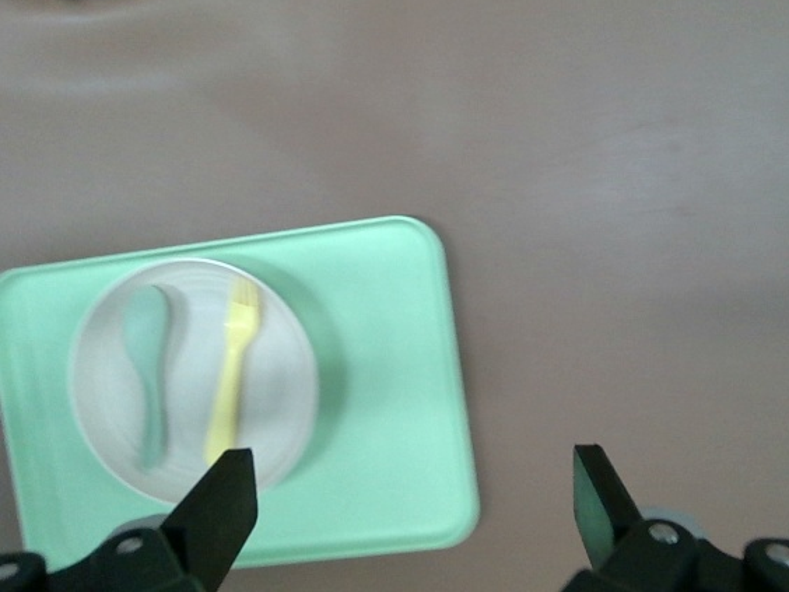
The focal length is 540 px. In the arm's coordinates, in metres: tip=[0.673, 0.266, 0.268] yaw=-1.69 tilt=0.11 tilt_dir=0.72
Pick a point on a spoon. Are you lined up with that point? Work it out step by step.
Spoon: pixel (147, 311)
Going straight down, the gripper lands at: (461, 319)
Gap right in the image ≈ -0.243 m
Gap up in the image ≈ 0.010 m
Image right, in the arm's axes = (cos(yaw), sin(yaw)) = (cos(-1.69), sin(-1.69)) = (-0.119, -0.993)
Image up, in the arm's axes = (-sin(yaw), cos(yaw)) = (0.993, -0.119)
Move = gap right * image right + gap up * image up = -0.243 * (-0.119, -0.993) + 0.010 * (0.993, -0.119) = (0.039, 0.240) m
Target = tip + move = (0.673, 0.266) + (0.039, 0.240) = (0.712, 0.506) m
Length of the move = sqrt(0.039^2 + 0.240^2) = 0.243 m
Lined up (within 0.02 m)? 0.243 >= 0.02, so no
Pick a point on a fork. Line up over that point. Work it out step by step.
Fork: pixel (244, 311)
Going straight down, the gripper lands at: (461, 319)
Gap right in the image ≈ -0.171 m
Gap up in the image ≈ 0.009 m
Image right, in the arm's axes = (cos(yaw), sin(yaw)) = (cos(-1.69), sin(-1.69)) = (-0.119, -0.993)
Image up, in the arm's axes = (-sin(yaw), cos(yaw)) = (0.993, -0.119)
Move = gap right * image right + gap up * image up = -0.171 * (-0.119, -0.993) + 0.009 * (0.993, -0.119) = (0.029, 0.169) m
Target = tip + move = (0.673, 0.266) + (0.029, 0.169) = (0.702, 0.435) m
Length of the move = sqrt(0.029^2 + 0.169^2) = 0.171 m
Lined up before moving (within 0.02 m)? 0.171 >= 0.02, so no
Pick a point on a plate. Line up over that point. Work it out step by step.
Plate: pixel (277, 396)
Going straight down, the gripper lands at: (461, 319)
Gap right in the image ≈ -0.148 m
Gap up in the image ≈ -0.061 m
Image right, in the arm's axes = (cos(yaw), sin(yaw)) = (cos(-1.69), sin(-1.69)) = (-0.119, -0.993)
Image up, in the arm's axes = (-sin(yaw), cos(yaw)) = (0.993, -0.119)
Move = gap right * image right + gap up * image up = -0.148 * (-0.119, -0.993) + (-0.061) * (0.993, -0.119) = (-0.043, 0.154) m
Target = tip + move = (0.673, 0.266) + (-0.043, 0.154) = (0.630, 0.420) m
Length of the move = sqrt((-0.043)^2 + 0.154^2) = 0.160 m
Lined up before moving (within 0.02 m)? 0.160 >= 0.02, so no
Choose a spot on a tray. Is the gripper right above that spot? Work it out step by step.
Tray: pixel (381, 483)
Going straight down, the gripper lands at: (461, 319)
Gap right in the image ≈ -0.066 m
Gap up in the image ≈ -0.132 m
Image right, in the arm's axes = (cos(yaw), sin(yaw)) = (cos(-1.69), sin(-1.69)) = (-0.119, -0.993)
Image up, in the arm's axes = (-sin(yaw), cos(yaw)) = (0.993, -0.119)
Move = gap right * image right + gap up * image up = -0.066 * (-0.119, -0.993) + (-0.132) * (0.993, -0.119) = (-0.123, 0.081) m
Target = tip + move = (0.673, 0.266) + (-0.123, 0.081) = (0.550, 0.347) m
Length of the move = sqrt((-0.123)^2 + 0.081^2) = 0.147 m
Lined up (within 0.02 m)? 0.147 >= 0.02, so no
